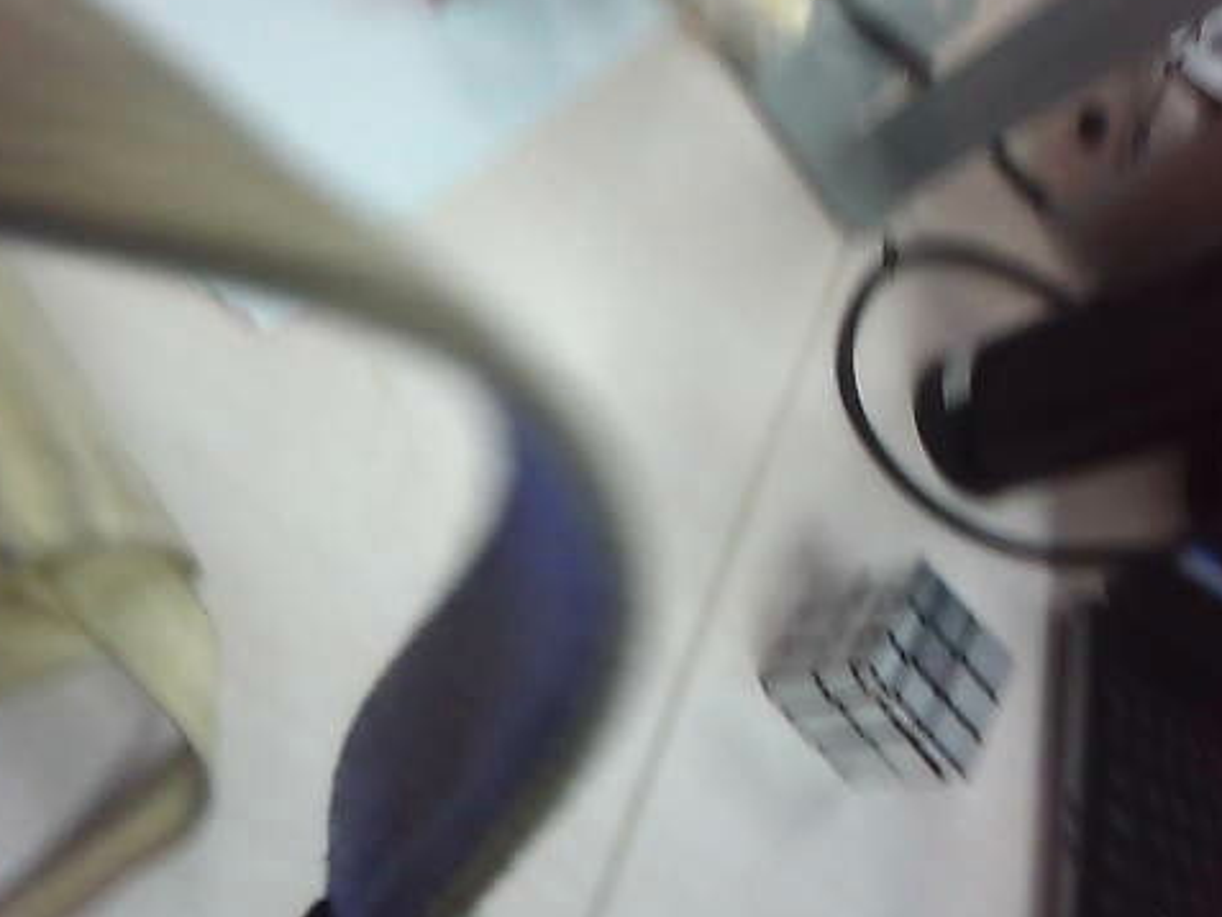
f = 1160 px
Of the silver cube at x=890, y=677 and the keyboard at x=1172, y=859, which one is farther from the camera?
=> The keyboard.
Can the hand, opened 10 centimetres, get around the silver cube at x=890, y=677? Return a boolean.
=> True
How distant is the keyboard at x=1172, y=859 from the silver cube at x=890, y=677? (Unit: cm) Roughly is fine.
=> 22 centimetres.
